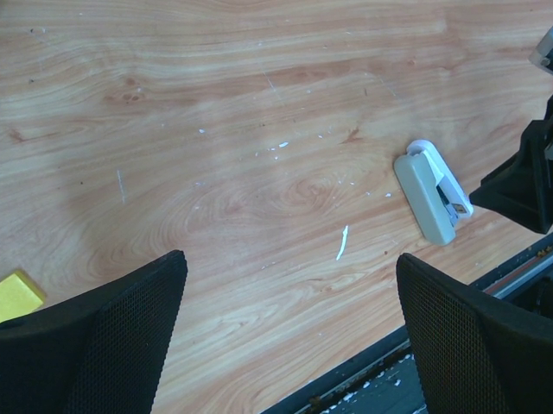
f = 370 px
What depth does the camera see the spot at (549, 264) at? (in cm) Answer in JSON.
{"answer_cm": 51}

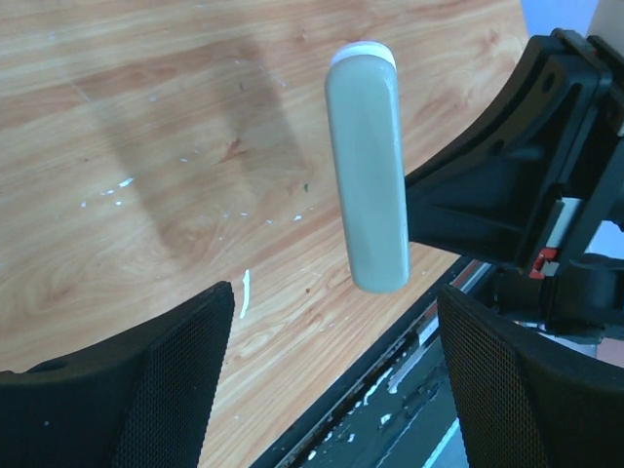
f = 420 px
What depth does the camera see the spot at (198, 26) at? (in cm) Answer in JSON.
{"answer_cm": 28}

